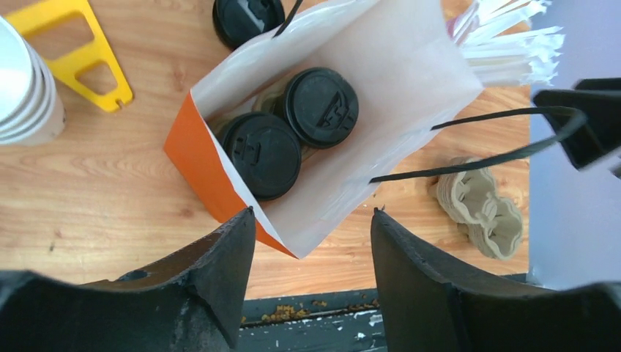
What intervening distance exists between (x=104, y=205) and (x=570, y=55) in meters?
0.981

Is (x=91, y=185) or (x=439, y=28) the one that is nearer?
(x=439, y=28)

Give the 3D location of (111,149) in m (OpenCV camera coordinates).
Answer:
(-0.238, -0.034, 0.365)

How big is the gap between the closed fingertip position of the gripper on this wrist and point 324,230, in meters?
0.047

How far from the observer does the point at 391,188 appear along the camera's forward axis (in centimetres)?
55.5

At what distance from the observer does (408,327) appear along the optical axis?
0.090 metres

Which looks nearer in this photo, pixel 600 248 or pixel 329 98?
pixel 329 98

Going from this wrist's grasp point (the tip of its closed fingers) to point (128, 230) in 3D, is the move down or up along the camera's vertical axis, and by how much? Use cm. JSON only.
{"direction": "down", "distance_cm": 4.3}

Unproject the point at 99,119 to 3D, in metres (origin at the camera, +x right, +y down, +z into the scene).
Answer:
(-0.249, -0.069, 0.360)

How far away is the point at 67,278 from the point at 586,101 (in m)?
0.527

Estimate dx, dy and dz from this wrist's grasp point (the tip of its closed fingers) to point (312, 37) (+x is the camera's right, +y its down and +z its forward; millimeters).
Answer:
(-2, -132, 107)

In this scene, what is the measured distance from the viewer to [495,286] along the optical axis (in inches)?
2.64

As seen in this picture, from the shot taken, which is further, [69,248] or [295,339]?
[295,339]

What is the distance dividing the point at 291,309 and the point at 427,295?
17.06 inches

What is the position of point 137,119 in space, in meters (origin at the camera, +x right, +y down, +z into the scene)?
(-0.215, -0.071, 0.378)

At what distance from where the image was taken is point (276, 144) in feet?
1.037

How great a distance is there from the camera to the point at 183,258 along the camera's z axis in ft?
0.288

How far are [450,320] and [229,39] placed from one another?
16.57 inches

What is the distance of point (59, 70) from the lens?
1.095 ft

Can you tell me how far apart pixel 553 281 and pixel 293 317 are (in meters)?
0.654

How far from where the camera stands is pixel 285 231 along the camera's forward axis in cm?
21.8

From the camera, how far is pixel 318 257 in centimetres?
48.5

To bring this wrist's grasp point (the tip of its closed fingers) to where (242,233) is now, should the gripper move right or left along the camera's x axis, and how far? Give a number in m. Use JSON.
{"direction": "left", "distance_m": 0.026}

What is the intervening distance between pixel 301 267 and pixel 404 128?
283 millimetres

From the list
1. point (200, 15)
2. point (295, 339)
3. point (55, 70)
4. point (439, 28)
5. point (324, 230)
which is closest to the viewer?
point (324, 230)

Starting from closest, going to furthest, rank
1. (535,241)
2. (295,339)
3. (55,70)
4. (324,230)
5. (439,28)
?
(324,230), (439,28), (55,70), (295,339), (535,241)

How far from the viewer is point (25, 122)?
231 millimetres
